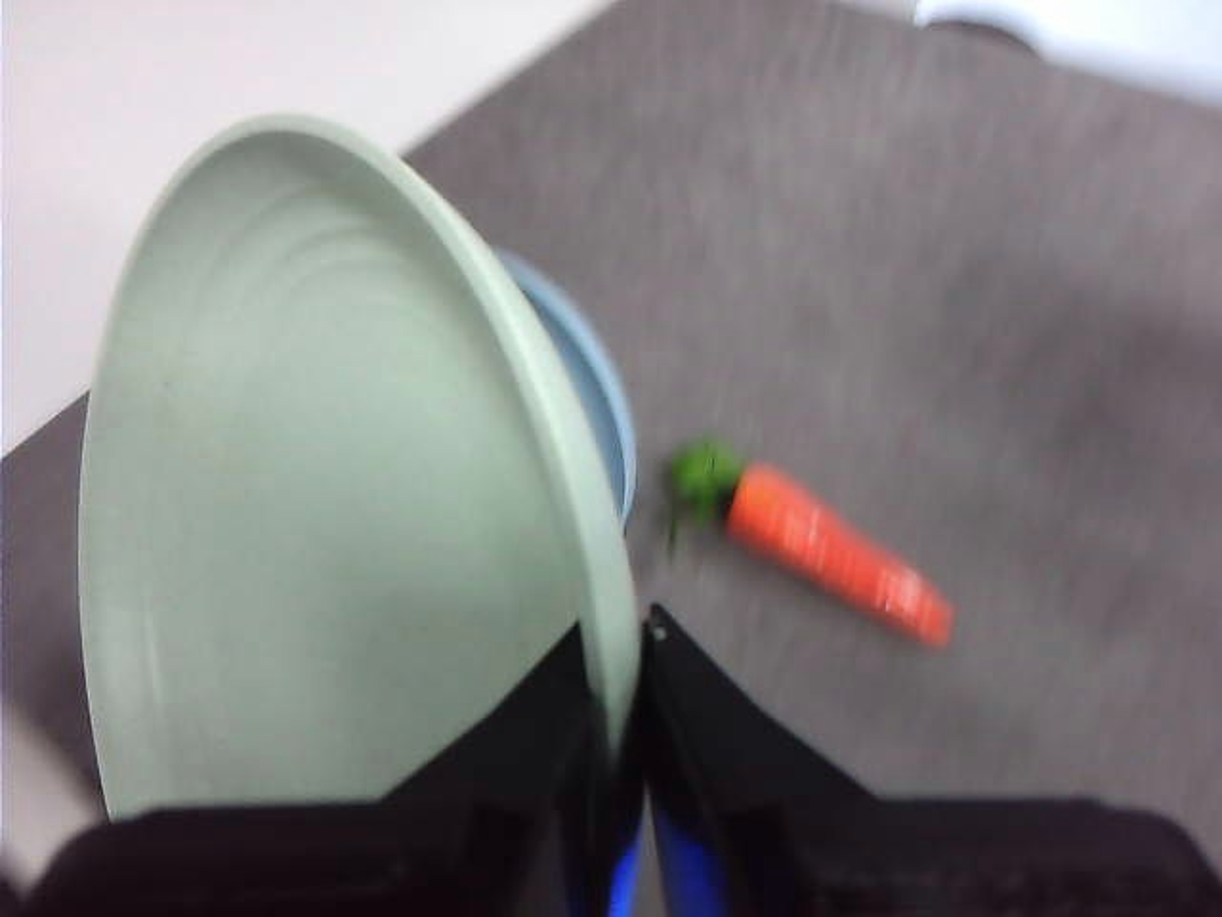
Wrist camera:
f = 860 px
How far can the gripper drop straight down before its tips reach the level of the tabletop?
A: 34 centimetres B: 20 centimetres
A: 34 centimetres
